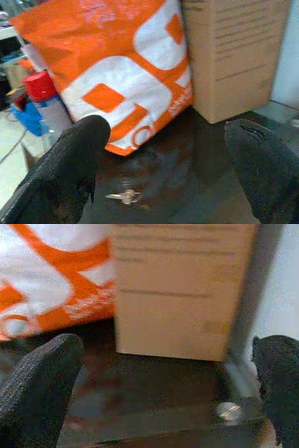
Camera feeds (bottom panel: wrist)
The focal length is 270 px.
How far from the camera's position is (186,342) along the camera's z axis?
40.8cm

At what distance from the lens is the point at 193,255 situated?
1.032 feet

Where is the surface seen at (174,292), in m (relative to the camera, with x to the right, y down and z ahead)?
(0.033, -0.059, 0.352)

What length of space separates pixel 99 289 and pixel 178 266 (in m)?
0.162

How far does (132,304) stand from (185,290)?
0.262 ft

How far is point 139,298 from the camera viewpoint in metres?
0.367

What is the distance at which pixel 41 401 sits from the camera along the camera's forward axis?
0.070 m

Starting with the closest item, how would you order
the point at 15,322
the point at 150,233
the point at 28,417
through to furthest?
the point at 28,417 < the point at 150,233 < the point at 15,322

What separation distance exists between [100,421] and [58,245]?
0.836ft

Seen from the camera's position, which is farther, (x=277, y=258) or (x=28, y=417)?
(x=277, y=258)

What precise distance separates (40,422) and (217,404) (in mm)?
336

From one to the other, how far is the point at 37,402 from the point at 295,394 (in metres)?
0.071

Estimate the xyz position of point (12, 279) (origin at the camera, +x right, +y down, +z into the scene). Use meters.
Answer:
(-0.209, -0.087, 0.392)

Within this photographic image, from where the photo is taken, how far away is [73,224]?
1.179 ft

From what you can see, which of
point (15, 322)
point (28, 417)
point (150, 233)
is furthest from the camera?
point (15, 322)

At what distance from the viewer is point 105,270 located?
418 mm

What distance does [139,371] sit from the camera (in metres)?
0.419

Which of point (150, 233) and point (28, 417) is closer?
point (28, 417)

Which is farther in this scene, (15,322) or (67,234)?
(15,322)

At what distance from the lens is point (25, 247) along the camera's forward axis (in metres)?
0.368

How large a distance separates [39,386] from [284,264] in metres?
0.336

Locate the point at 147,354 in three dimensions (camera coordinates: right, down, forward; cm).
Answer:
(-0.4, 3.0, 43.5)

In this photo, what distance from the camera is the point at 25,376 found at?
0.068 metres
